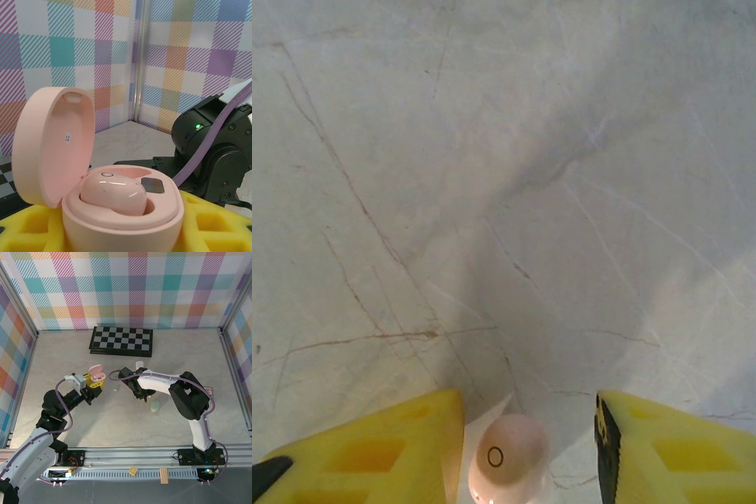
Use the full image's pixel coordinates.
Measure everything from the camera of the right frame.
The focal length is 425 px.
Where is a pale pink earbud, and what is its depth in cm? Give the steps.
Pixel: (506, 458)
Endpoints: (474, 456), (545, 469)
Span in the image = √((545 - 474)² + (469 - 456)²) = 72 px
Physical span ≈ 1.6 cm
Depth = focal length × physical span / span in the image = 425 × 1.6 / 72 = 9.4 cm
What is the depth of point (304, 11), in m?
0.068
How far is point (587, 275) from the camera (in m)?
0.100
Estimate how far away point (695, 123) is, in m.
0.103
